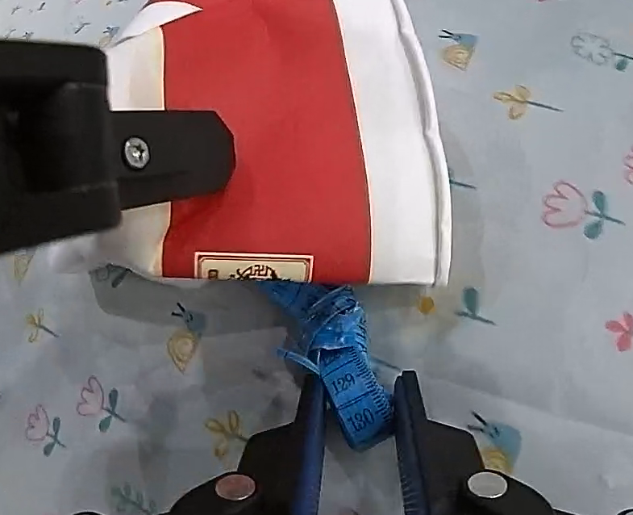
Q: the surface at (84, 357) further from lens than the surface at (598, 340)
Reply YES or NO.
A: YES
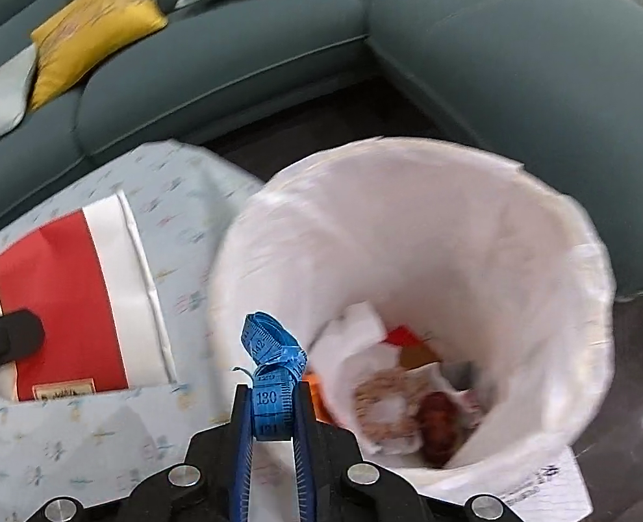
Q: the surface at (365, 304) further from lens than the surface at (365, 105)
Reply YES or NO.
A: NO
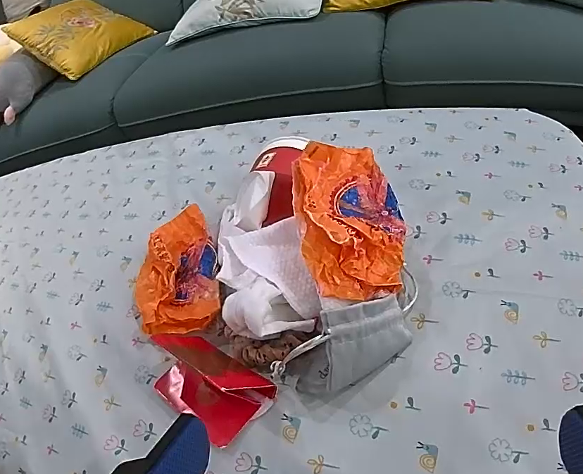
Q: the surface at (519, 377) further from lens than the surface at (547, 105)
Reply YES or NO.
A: NO
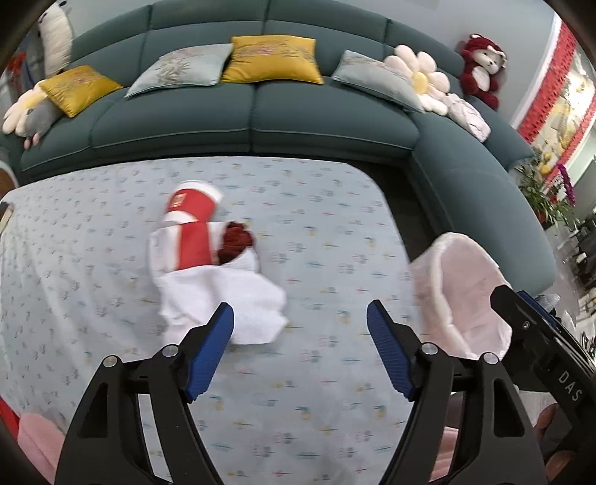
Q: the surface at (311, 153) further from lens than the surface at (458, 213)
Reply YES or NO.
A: YES
